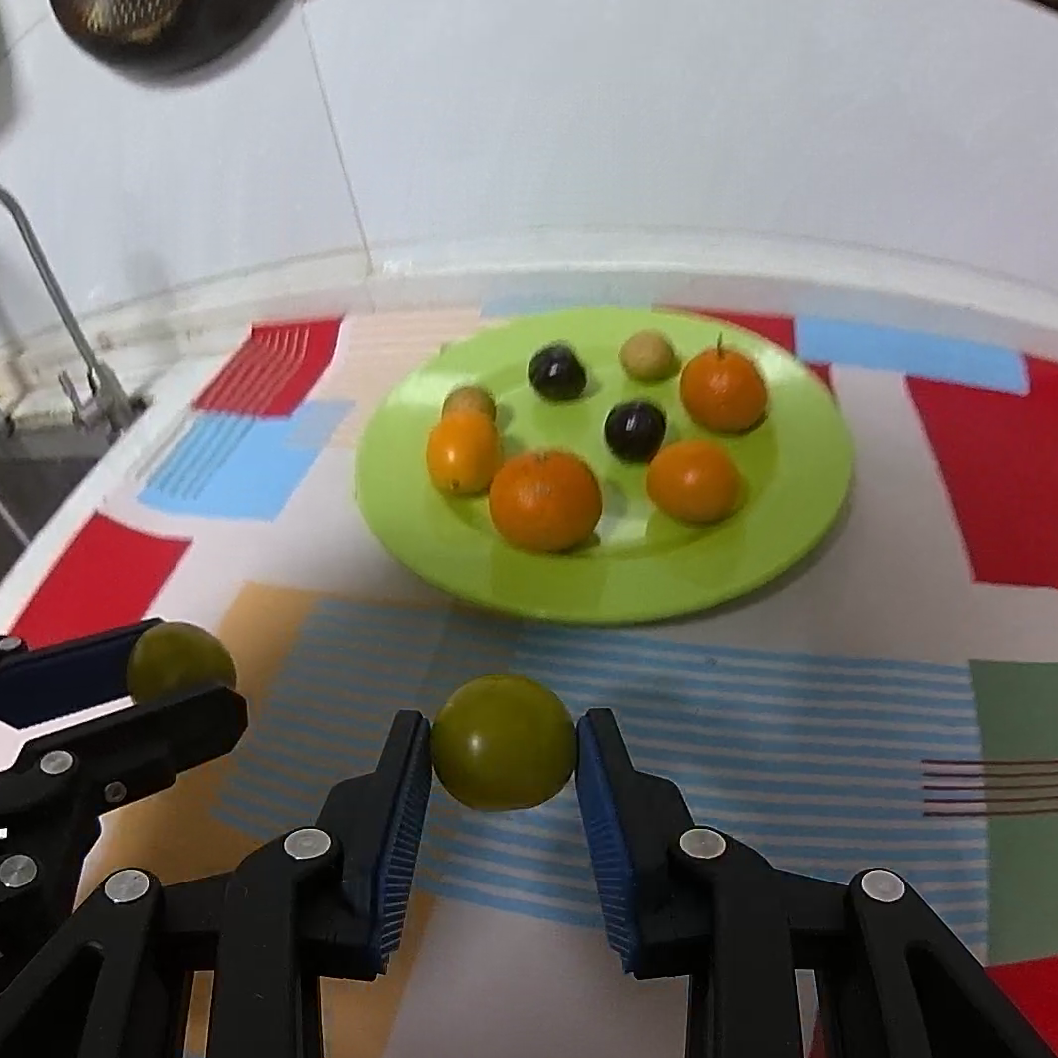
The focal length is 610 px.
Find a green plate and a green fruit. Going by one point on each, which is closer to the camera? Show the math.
Green plate: at (645, 566), depth ≈ 21.3 cm
Green fruit: at (502, 738), depth ≈ 10.4 cm
Depths: 10.4 < 21.3
Answer: green fruit
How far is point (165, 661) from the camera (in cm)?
12.1
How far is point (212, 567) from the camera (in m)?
0.267
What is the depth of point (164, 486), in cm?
31.5
